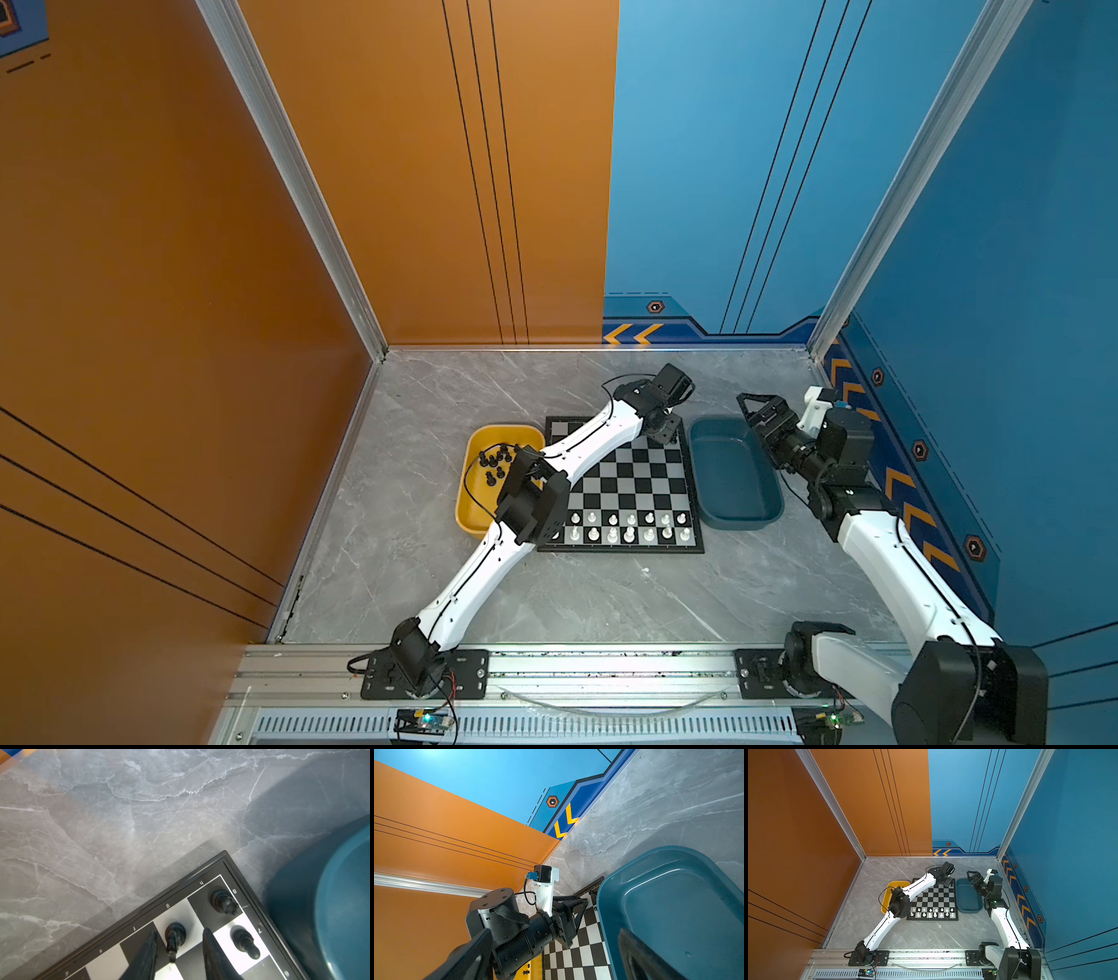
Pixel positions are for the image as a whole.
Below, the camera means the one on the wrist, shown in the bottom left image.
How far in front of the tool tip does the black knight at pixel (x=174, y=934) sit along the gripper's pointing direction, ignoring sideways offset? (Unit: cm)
~0.7 cm
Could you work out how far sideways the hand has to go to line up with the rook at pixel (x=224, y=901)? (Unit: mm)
Right 30 mm
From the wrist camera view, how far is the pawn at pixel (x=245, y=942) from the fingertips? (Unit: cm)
~4.9 cm
